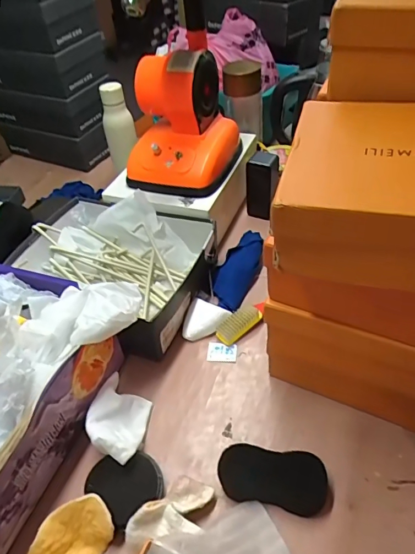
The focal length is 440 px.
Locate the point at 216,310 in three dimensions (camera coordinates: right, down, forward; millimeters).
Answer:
(14, 54, 712)

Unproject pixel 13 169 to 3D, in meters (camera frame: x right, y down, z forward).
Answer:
(-0.519, -0.288, 1.173)

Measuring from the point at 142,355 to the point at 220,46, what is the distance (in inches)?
30.28

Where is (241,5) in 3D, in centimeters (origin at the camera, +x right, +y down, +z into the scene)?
(8.4, -66.2, 107.1)

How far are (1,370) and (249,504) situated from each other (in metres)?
0.331

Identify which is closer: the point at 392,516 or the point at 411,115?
the point at 411,115

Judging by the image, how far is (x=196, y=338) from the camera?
704 millimetres

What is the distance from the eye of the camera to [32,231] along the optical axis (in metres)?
0.806

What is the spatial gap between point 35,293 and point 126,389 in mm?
191

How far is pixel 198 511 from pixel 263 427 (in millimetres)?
144

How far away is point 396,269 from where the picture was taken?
1.214 ft

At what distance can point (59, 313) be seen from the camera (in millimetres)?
562

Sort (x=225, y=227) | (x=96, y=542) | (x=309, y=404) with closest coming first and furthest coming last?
(x=96, y=542) < (x=309, y=404) < (x=225, y=227)

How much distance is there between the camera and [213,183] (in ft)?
2.616

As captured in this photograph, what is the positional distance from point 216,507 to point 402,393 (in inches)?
10.28

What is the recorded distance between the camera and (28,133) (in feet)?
3.631

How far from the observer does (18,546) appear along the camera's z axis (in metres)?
0.520

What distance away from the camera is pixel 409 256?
354mm

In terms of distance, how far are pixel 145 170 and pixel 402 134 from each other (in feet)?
1.534

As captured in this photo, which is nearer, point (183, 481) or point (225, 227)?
point (183, 481)

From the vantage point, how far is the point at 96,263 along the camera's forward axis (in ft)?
2.545

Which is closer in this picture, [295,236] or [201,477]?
[295,236]

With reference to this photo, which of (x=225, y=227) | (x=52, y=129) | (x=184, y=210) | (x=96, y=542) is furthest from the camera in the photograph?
(x=52, y=129)
